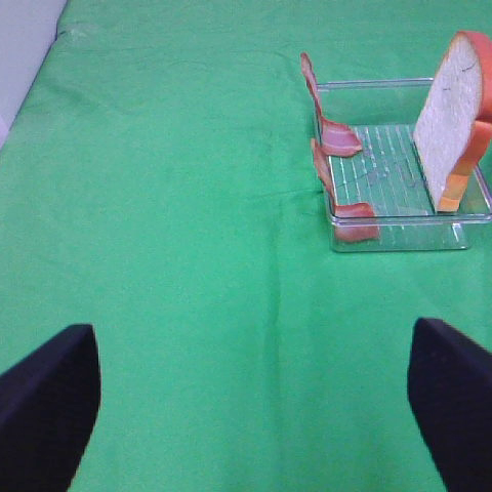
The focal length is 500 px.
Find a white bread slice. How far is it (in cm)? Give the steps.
Position in the image: (462, 108)
Edges: (429, 192), (489, 40)
Size in the image = √((489 - 429)² + (192 - 40)²) = 163 px
Physical size ≈ 13.9 cm
Distance from the camera = focal length · physical size / size in the image = 500 · 13.9 / 163 = 42.6 cm
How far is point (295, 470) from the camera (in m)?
0.331
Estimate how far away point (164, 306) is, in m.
0.413
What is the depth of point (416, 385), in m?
0.117
